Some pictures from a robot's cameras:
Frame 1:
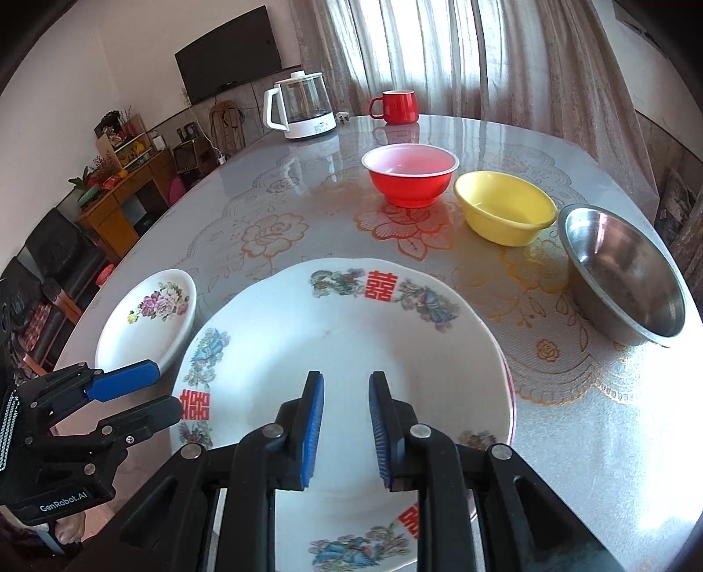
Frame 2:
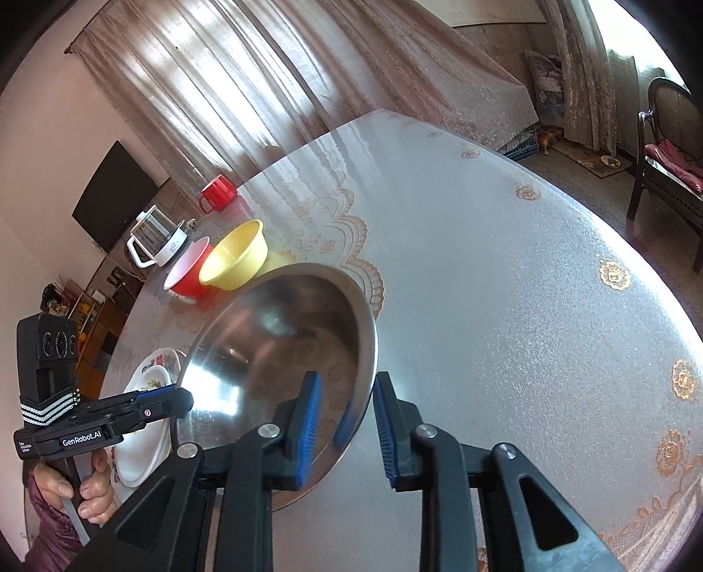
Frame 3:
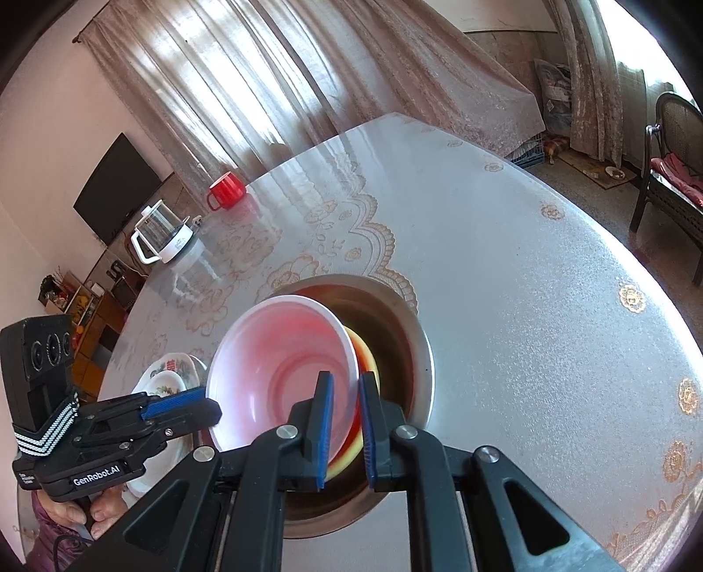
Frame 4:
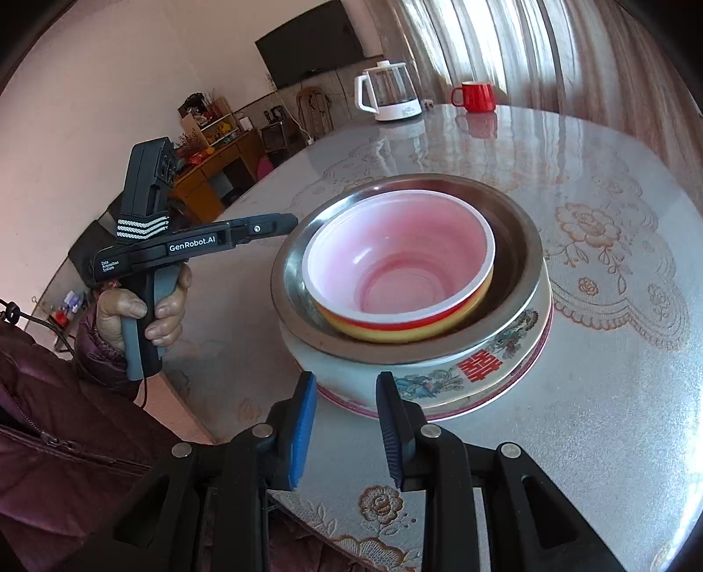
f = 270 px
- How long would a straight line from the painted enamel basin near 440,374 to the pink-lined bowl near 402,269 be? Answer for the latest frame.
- 8.6 cm
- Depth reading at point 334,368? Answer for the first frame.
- 17.8 cm
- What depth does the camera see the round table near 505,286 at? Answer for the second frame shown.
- 16.1 cm
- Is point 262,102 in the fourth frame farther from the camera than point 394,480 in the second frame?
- yes
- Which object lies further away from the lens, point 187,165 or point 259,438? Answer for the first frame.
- point 187,165
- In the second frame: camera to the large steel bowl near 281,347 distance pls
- 21.2 cm
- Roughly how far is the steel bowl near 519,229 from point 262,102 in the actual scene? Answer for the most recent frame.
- 291.8 cm
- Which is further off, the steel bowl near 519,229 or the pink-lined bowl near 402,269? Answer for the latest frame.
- the pink-lined bowl
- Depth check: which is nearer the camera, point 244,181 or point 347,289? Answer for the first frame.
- point 347,289
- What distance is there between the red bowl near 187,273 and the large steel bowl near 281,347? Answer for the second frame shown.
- 25.2 cm
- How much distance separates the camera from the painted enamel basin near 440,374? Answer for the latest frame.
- 13.2 cm
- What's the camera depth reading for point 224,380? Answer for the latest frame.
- 23.3 cm
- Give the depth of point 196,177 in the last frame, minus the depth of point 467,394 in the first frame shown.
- 200.1 cm
